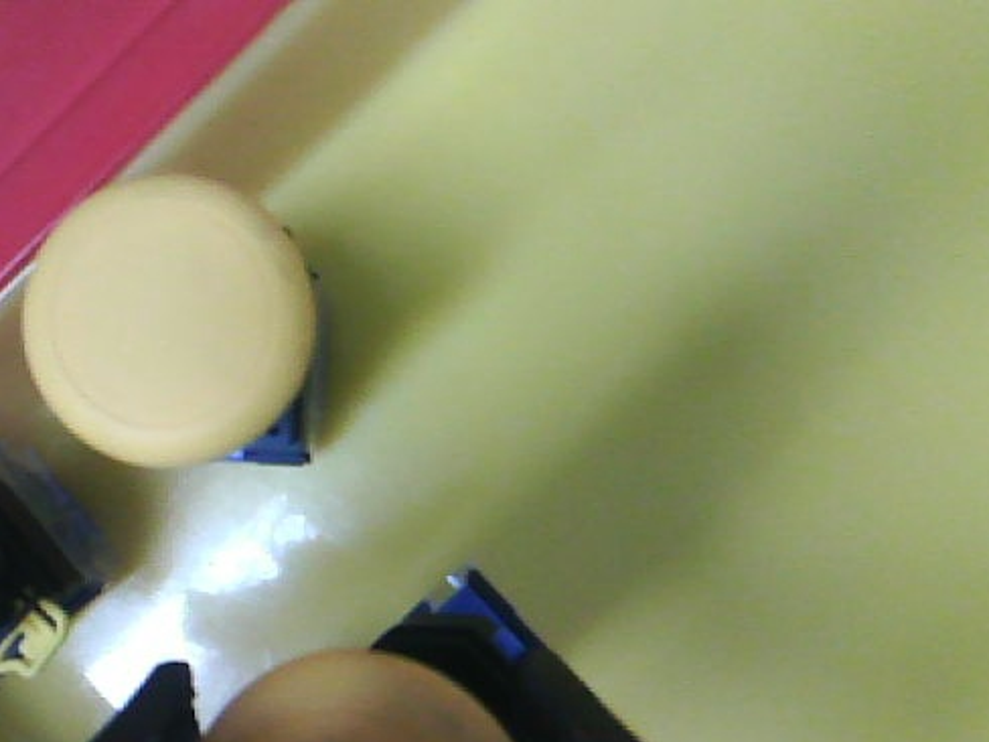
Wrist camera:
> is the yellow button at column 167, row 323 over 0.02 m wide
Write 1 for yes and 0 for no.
1
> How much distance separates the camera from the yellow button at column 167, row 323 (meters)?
0.130
